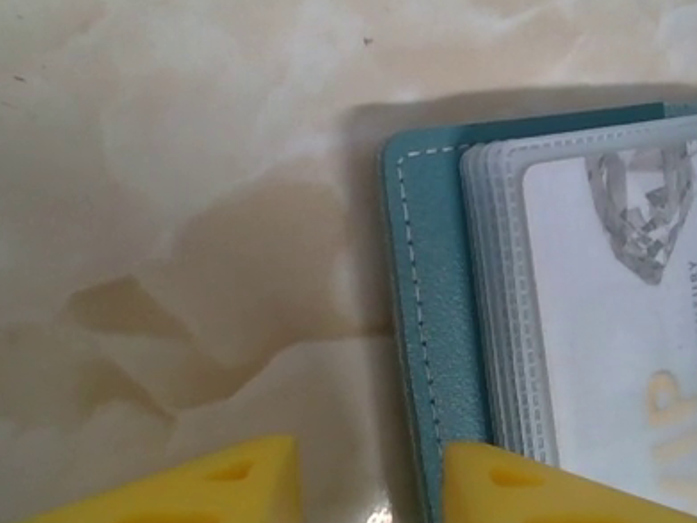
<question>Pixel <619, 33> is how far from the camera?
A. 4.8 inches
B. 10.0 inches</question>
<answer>A.</answer>
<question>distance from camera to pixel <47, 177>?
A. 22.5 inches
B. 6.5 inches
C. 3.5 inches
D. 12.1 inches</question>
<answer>C.</answer>
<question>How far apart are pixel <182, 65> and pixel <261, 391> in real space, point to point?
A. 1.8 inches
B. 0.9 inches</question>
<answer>A.</answer>
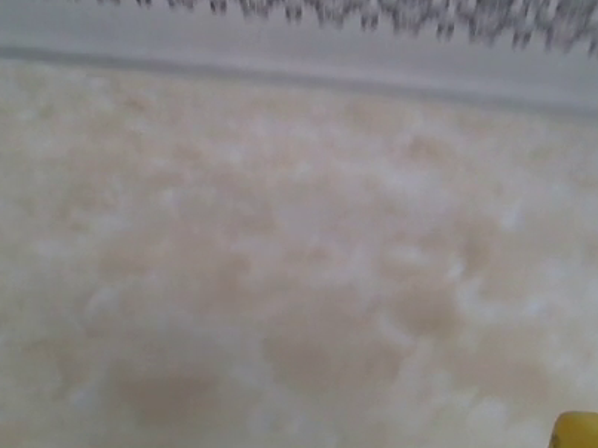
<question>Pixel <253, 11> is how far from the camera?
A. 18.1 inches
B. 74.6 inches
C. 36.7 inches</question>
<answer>A.</answer>
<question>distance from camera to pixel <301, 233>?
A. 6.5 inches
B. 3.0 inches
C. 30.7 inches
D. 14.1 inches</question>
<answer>D.</answer>
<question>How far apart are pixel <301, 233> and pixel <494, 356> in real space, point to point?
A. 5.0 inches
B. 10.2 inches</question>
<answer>A.</answer>
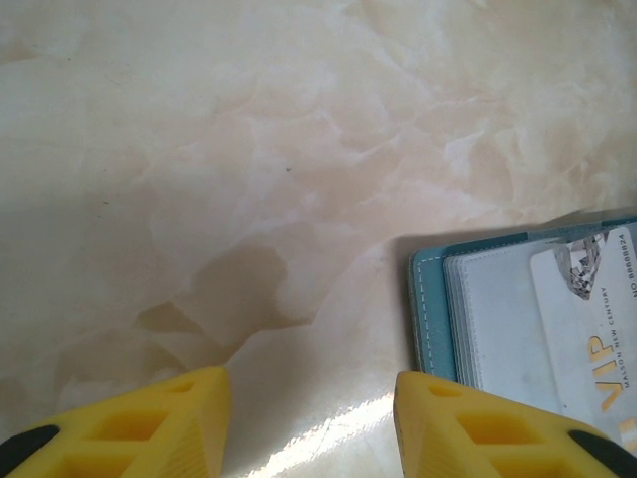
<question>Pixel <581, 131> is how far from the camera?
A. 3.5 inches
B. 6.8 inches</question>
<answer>B.</answer>
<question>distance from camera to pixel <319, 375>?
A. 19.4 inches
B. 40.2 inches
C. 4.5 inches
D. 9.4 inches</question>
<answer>C.</answer>
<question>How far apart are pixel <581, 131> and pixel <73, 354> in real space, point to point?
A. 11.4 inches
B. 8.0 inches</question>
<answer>B.</answer>
